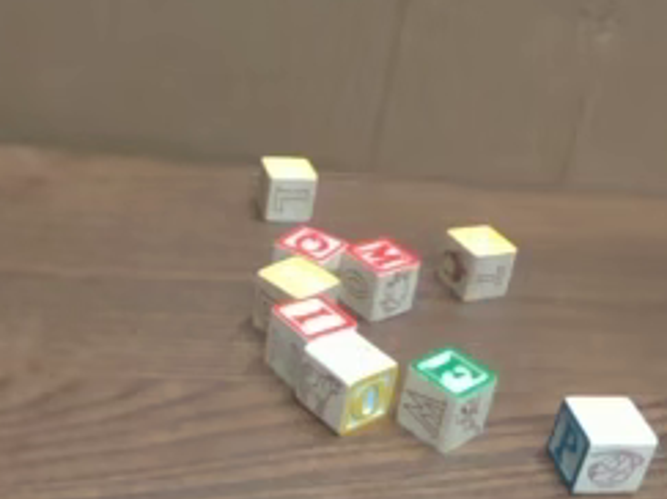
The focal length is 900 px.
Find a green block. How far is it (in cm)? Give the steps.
Pixel: (448, 396)
Endpoints: (430, 445), (461, 351)
Span in pixels = √((461 − 430)² + (445 − 351)²) = 99 px
Physical span ≈ 4.3 cm
Distance from the camera = focal length × physical span ÷ span in pixels = 900 × 4.3 ÷ 99 = 39.1 cm
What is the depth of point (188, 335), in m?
0.432
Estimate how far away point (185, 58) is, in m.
0.592
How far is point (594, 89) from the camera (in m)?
0.634
